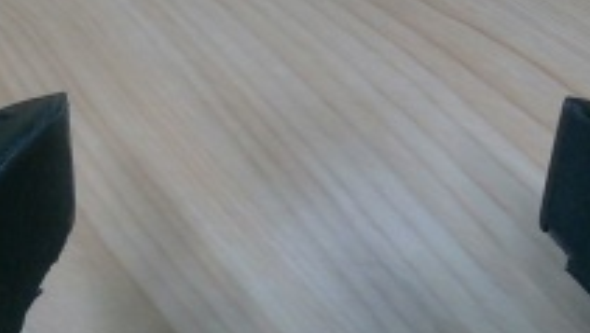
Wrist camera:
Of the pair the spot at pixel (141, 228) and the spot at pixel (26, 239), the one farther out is the spot at pixel (141, 228).
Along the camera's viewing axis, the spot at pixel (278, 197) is 5.5 inches out.
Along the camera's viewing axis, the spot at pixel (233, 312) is 4.9 inches out.
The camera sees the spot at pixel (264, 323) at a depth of 4.8 inches.
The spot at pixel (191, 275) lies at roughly 5.0 inches from the camera.
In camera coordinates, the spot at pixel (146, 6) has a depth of 6.9 inches.
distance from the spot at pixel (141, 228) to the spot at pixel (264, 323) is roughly 1.3 inches
